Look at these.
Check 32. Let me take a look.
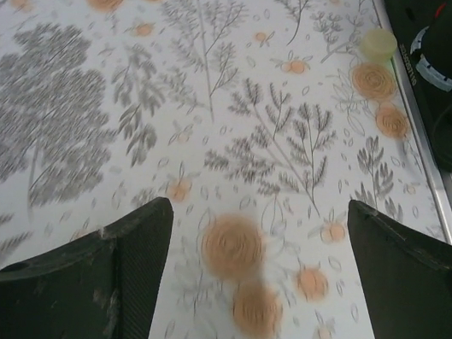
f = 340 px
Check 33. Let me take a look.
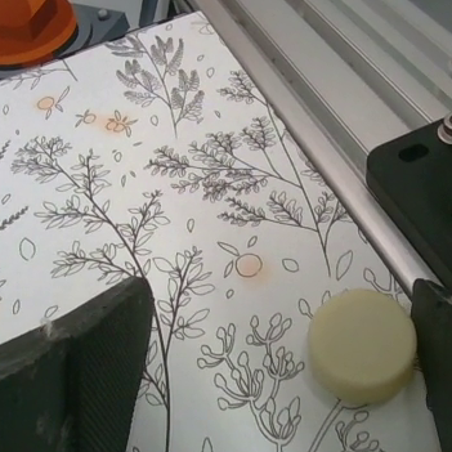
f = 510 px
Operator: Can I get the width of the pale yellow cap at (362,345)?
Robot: 29 mm
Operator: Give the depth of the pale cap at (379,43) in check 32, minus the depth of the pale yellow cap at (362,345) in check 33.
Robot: 149 mm
